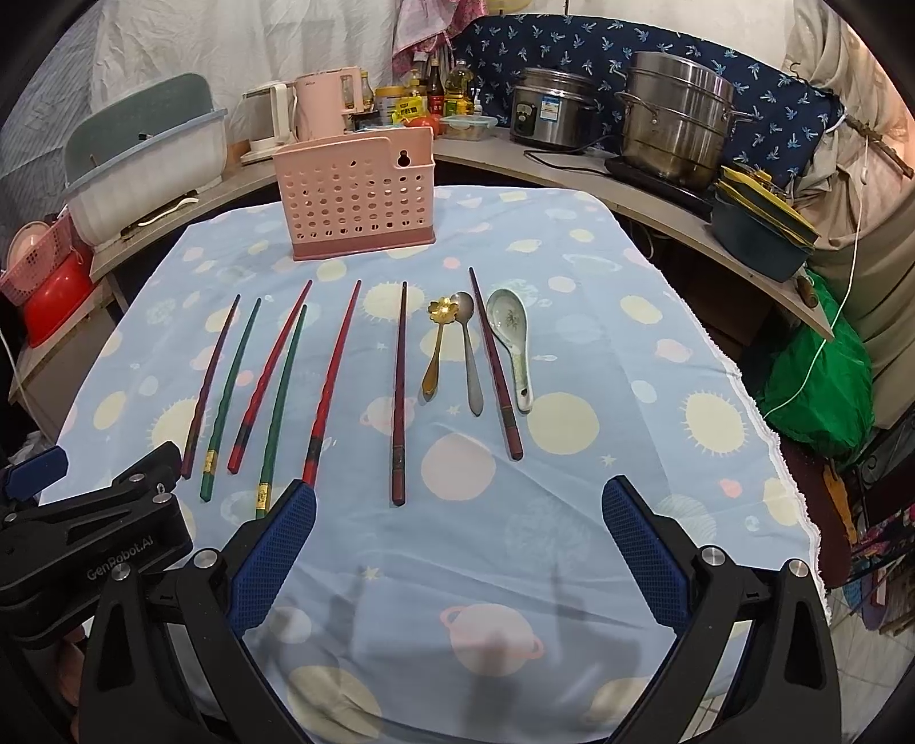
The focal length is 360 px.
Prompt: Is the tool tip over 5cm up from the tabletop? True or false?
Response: True.

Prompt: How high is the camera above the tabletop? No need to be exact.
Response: Approximately 20cm.

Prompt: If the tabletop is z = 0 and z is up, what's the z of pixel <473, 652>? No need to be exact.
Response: Approximately 0cm.

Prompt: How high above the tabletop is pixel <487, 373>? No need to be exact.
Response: Approximately 0cm.

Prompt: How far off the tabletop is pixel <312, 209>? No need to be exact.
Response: Approximately 8cm.

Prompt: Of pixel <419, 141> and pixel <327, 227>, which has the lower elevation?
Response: Pixel <327, 227>.

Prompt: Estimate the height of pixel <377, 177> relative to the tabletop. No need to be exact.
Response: Approximately 11cm.

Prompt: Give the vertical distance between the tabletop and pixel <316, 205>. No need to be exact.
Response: Approximately 8cm.

